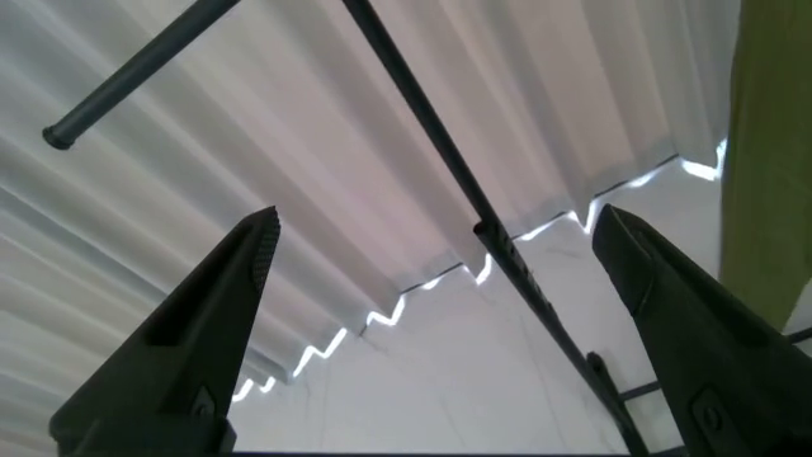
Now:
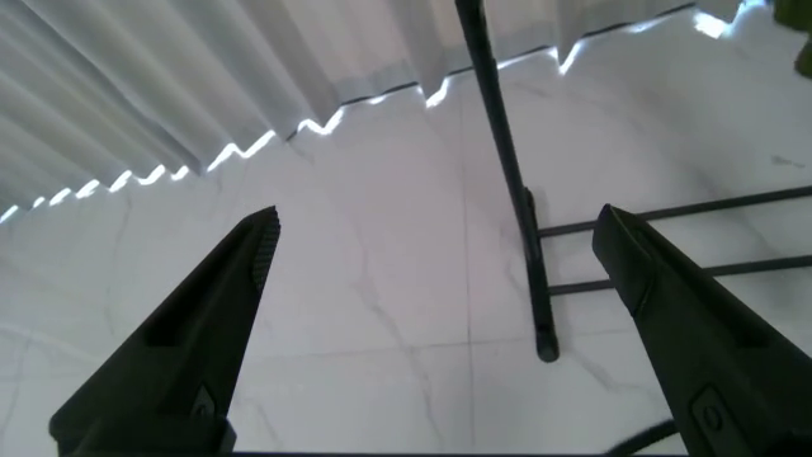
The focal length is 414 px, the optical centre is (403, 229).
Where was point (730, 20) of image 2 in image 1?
[713, 164]
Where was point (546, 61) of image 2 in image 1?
[569, 224]
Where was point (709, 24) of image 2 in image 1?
[698, 169]
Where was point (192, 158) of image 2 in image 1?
[277, 367]
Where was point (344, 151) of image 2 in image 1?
[414, 338]
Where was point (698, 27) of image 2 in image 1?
[691, 172]
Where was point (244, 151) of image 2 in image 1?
[323, 351]
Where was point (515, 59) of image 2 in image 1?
[542, 227]
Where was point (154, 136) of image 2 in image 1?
[247, 357]
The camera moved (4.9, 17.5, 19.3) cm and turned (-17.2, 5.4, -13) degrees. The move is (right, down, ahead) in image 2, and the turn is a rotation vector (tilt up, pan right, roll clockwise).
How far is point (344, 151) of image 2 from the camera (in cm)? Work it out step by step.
Same point in image 1: (414, 338)
Lens distortion: small
With the camera's turn undone = (414, 338) rotated by (17.2, -5.4, 13) degrees = (365, 208)
Shift in y = 208 − 151 = 57 px
Pixels from centre = 208 − 229 = -21 px
Depth = (focal length × move down − pixels from centre × move ahead) / shift = (414 × 17.5 − (-21) × 19.3) / 57 = (7245 − (-405.3)) / 57 = 7650.3 / 57 = 134.2 cm
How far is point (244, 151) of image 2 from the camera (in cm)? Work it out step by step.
Same point in image 1: (323, 351)
Lens distortion: small
With the camera's turn undone = (323, 351) rotated by (17.2, -5.4, 13) degrees = (274, 201)
Shift in y = 201 − 151 = 50 px
Pixels from centre = 201 − 229 = -28 px
Depth = (focal length × move down − pixels from centre × move ahead) / shift = (414 × 17.5 − (-28) × 19.3) / 50 = (7245 − (-540.4)) / 50 = 7785.4 / 50 = 155.7 cm
